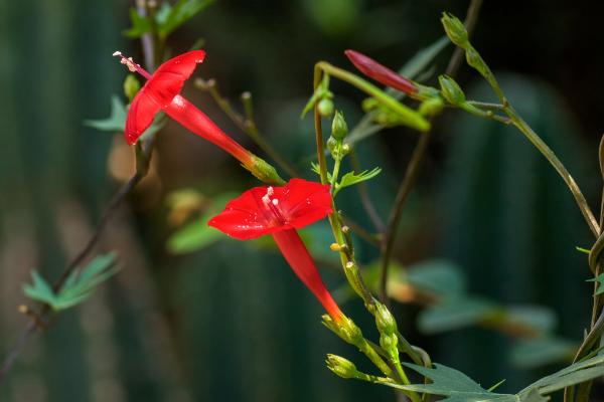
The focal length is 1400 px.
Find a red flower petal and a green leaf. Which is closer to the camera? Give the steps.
Red flower petal: at (277, 211), depth: about 28.0 cm
Green leaf: at (72, 283), depth: about 36.8 cm
Compare the depths: 28.0 < 36.8
Closer to the camera: red flower petal
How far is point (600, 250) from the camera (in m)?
0.28
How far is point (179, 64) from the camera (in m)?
0.27
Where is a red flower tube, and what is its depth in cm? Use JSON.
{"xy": [182, 111], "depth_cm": 29.4}
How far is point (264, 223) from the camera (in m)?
0.28
